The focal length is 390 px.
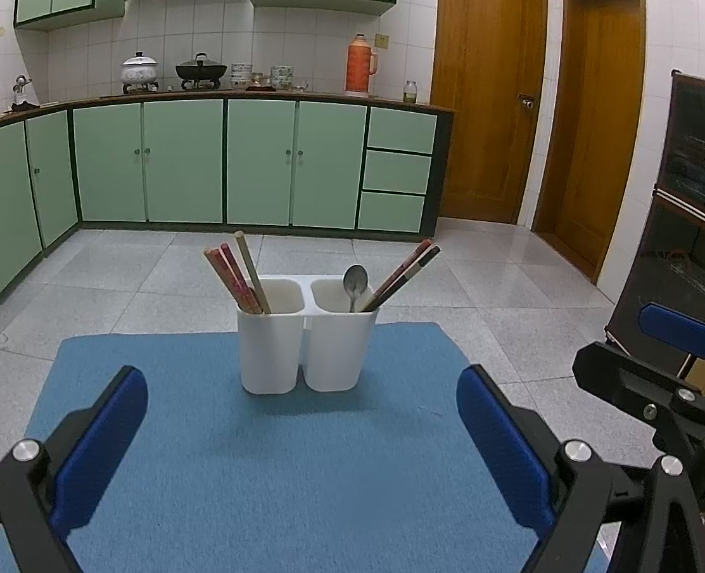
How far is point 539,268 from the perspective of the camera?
221.5 cm

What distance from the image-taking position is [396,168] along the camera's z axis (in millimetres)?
2050

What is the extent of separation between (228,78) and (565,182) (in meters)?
2.473

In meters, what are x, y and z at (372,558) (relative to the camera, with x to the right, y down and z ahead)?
(0.026, 0.240, 0.283)

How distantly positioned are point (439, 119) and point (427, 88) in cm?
58.9

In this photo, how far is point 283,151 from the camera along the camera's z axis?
192.7cm

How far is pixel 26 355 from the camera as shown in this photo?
996 millimetres

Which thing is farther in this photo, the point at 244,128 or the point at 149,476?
the point at 244,128

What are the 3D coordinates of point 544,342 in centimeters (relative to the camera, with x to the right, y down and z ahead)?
(83.0, 24.5, 152.1)

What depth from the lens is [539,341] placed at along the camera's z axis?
1.523 metres

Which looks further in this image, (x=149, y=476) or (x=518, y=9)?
(x=518, y=9)

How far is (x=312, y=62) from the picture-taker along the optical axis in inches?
85.32

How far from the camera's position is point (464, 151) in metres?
2.590

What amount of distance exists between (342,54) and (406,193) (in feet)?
3.303

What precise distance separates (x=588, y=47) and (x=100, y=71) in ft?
11.251

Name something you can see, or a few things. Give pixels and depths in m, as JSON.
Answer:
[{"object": "white two-compartment utensil holder", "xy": [308, 344], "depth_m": 0.432}, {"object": "blue mat", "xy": [276, 483], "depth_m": 0.341}, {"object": "metal spoon", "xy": [355, 287], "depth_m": 0.453}]

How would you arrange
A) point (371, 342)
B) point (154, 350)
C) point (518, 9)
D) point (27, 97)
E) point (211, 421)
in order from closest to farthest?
point (211, 421) < point (154, 350) < point (371, 342) < point (27, 97) < point (518, 9)

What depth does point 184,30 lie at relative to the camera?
6.303ft
